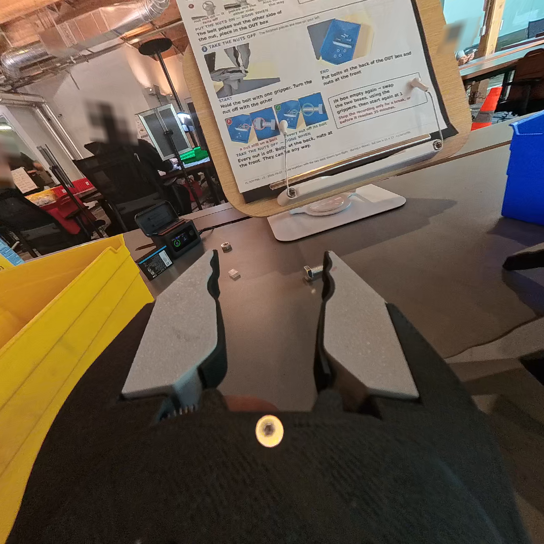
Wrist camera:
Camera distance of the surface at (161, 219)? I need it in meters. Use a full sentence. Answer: The range from the camera to the surface at (161, 219) is 0.449 m.
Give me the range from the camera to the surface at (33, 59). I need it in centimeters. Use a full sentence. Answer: Seen from the camera, the surface at (33, 59) lies at a depth of 398.1 cm.
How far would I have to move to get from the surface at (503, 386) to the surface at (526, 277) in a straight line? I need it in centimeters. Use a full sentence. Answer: Measured point to point, the surface at (503, 386) and the surface at (526, 277) are 15.4 cm apart.
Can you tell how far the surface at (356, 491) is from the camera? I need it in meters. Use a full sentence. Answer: The surface at (356, 491) lies at roughly 0.042 m from the camera.
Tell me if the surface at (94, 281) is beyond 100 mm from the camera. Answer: Yes
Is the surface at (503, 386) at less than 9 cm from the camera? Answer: No
